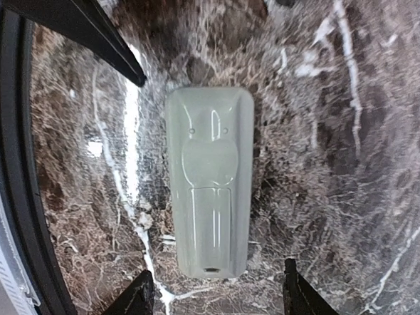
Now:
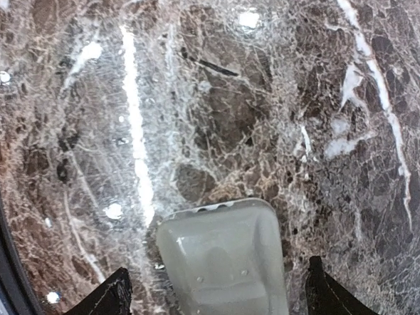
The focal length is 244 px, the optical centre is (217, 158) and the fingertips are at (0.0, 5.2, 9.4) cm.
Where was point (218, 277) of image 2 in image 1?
[205, 132]
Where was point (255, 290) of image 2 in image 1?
[230, 148]
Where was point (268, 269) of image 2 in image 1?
[241, 134]
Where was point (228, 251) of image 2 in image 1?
[216, 113]
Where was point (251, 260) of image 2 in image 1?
[231, 124]
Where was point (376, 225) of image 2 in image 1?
[328, 139]
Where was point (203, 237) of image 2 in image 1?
[201, 101]
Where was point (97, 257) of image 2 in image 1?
[107, 124]
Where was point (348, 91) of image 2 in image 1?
[320, 35]
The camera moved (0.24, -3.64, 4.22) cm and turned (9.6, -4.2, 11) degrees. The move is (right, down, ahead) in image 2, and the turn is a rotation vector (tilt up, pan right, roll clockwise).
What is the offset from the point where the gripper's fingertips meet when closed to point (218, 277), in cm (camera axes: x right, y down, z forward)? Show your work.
Match in image 1: (205, 132)
Lens distortion: too large to triangulate
Depth ≈ 8.6 cm
Right of the camera ≈ 0.1 cm
Down from the camera ≈ 4.5 cm
From the fingertips = (right, down, depth) − fingertips = (0.1, 4.5, 8.6) − (0.0, 5.2, 9.4) = (0.1, -0.7, -0.8) cm
Would the fingertips close on that exact spot? yes
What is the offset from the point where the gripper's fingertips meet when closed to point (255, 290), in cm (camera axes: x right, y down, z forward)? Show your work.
Match in image 1: (230, 148)
Lens distortion: too large to triangulate
Depth ≈ 8.6 cm
Right of the camera ≈ 1.5 cm
Down from the camera ≈ 5.2 cm
From the fingertips = (right, down, depth) − fingertips = (1.5, 5.2, 8.6) − (0.0, 5.2, 9.4) = (1.5, 0.0, -0.8) cm
Would the fingertips close on that exact spot? yes
